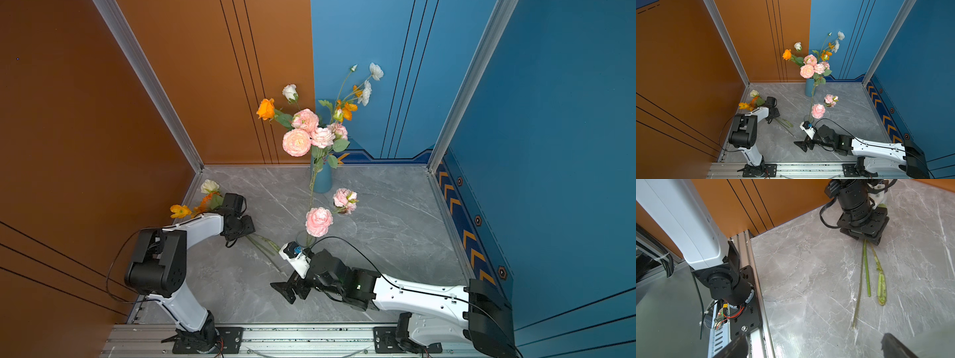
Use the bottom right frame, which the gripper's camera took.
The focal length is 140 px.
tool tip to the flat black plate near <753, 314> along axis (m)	0.177
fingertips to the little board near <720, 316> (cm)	35.4
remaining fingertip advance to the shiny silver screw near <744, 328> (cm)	14.7
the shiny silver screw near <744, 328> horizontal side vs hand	left
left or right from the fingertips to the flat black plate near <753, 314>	left
